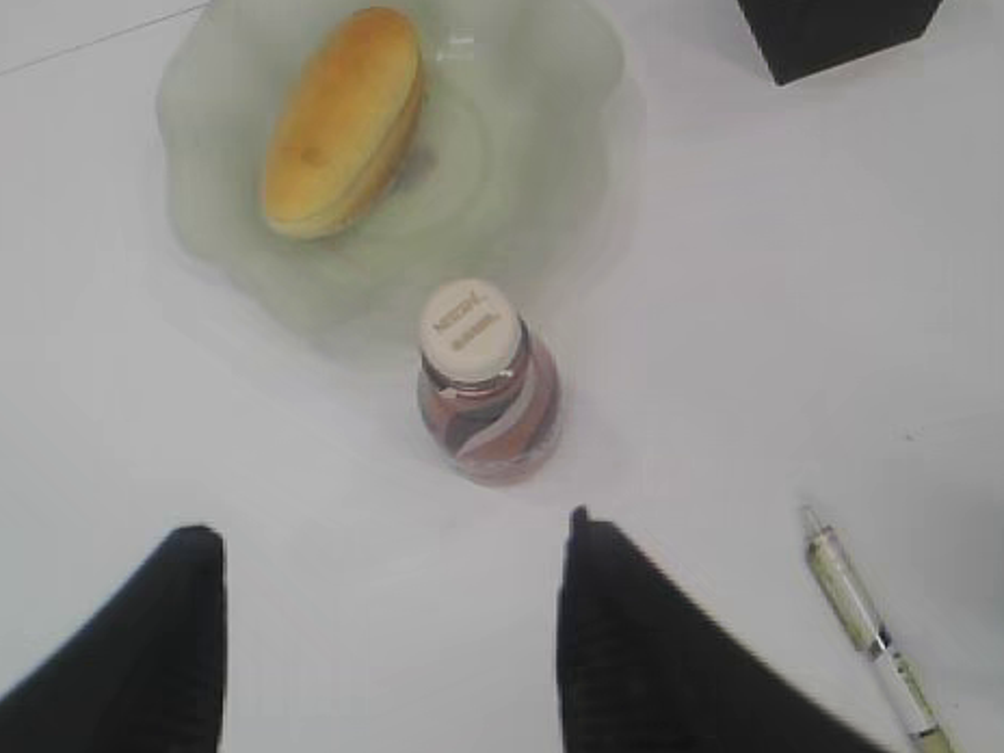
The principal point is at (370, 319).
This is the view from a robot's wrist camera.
**where is the bread relative to the camera? answer as x, y, z in m, using x right, y down, z forward.**
[-0.014, -0.090, 0.481]

